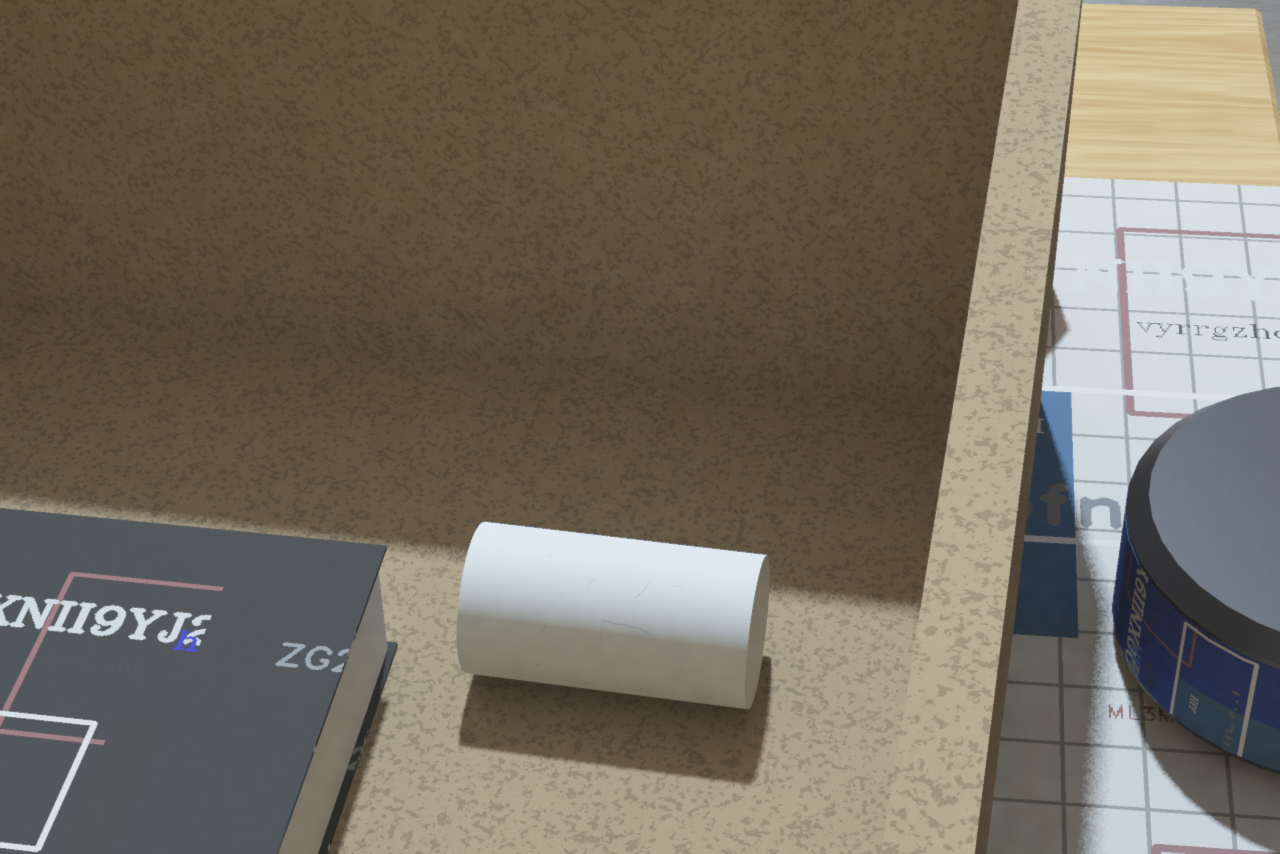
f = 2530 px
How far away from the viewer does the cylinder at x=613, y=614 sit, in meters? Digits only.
0.472
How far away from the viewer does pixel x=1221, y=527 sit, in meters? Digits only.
0.477
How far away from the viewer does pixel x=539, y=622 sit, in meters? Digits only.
0.475
